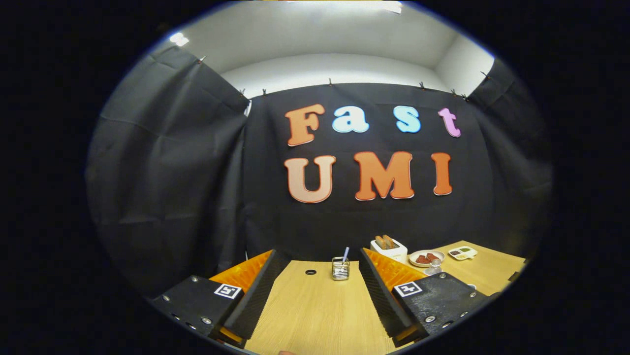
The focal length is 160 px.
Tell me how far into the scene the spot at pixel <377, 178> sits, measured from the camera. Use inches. 33 in.
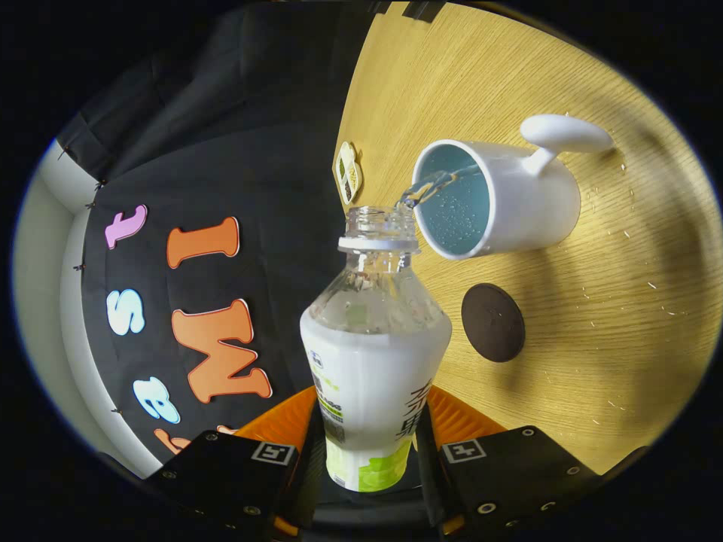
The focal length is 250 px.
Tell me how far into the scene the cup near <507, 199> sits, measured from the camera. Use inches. 4 in.
